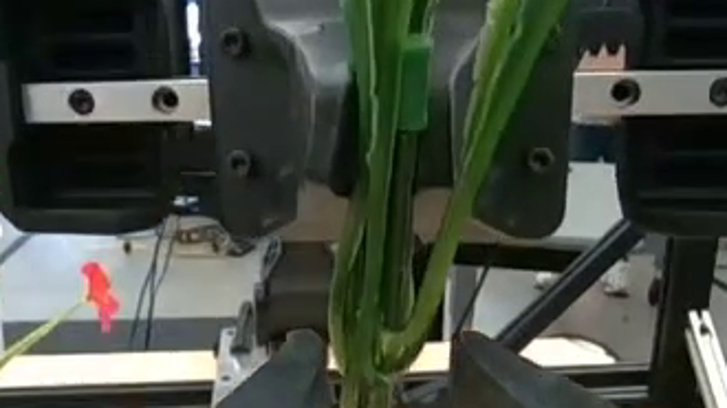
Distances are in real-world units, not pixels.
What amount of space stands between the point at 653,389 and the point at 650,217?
638 millimetres

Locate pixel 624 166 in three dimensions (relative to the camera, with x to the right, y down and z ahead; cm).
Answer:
(5.8, -0.8, 16.4)

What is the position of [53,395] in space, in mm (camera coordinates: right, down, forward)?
(-313, 193, 693)

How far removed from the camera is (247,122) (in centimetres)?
13.9

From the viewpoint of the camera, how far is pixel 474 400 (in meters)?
0.098

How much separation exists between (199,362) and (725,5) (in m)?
0.727

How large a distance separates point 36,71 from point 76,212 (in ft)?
0.108

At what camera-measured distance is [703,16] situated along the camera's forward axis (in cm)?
15.3

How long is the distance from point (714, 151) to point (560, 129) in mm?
47

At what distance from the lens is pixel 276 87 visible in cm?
13.7

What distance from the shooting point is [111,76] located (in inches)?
6.35

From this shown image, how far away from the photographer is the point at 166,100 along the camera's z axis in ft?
0.512

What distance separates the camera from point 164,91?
0.155 metres

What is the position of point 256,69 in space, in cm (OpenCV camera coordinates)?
(-2.0, -2.5, 13.7)

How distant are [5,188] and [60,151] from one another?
0.016 meters

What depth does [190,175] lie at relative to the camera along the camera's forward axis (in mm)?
165

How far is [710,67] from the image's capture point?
153 millimetres
